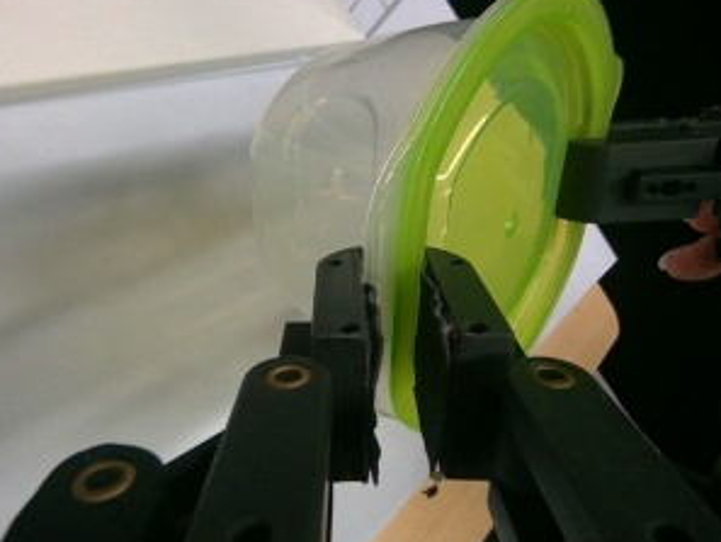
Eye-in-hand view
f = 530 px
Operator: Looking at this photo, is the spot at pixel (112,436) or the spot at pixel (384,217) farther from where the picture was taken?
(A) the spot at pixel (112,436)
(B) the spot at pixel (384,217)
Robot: A
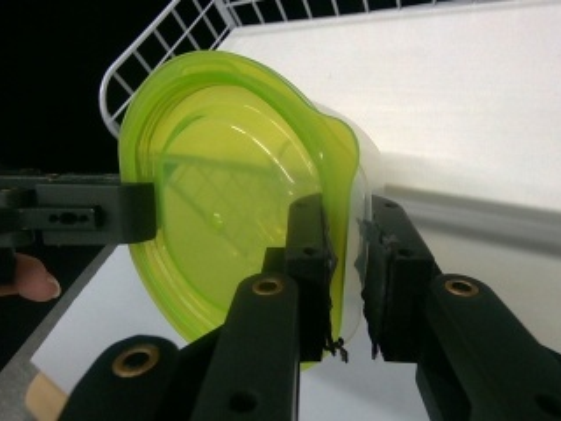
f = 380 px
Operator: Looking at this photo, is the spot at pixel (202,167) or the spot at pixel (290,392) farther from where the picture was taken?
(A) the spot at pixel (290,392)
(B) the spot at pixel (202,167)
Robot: B
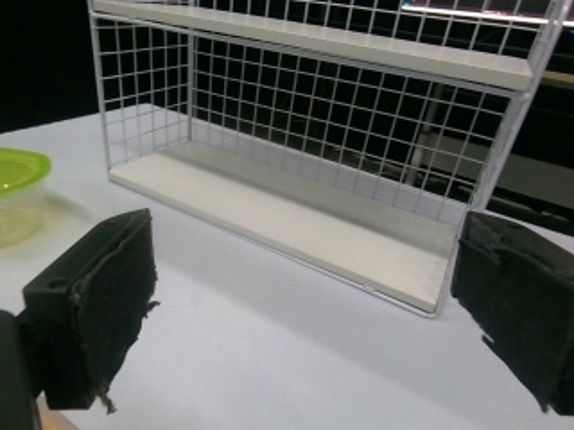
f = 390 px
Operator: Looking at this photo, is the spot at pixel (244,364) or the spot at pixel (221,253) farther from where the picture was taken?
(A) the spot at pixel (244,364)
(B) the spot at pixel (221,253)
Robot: B
